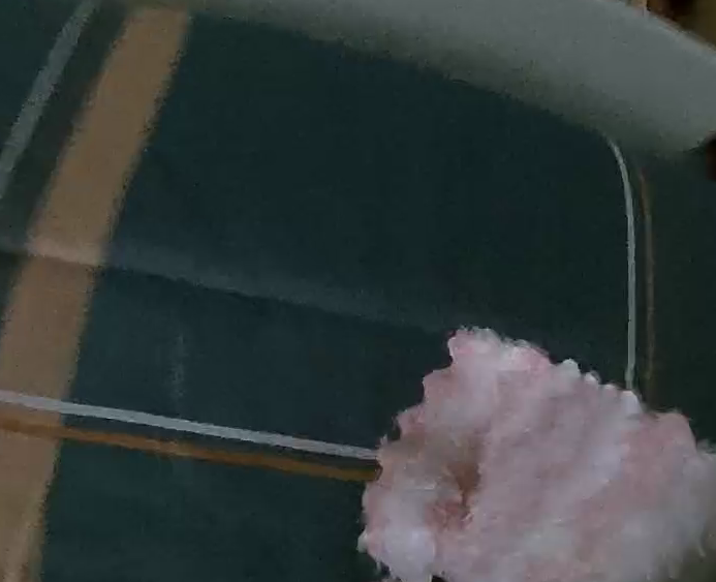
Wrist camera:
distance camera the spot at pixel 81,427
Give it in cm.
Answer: About 17.9 cm
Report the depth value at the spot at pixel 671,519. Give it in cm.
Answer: About 8.7 cm
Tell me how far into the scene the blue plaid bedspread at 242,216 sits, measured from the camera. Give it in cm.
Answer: About 21.5 cm
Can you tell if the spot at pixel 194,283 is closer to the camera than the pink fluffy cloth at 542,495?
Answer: No
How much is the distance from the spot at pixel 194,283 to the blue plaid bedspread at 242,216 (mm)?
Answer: About 29 mm
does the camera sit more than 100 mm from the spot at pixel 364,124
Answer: Yes
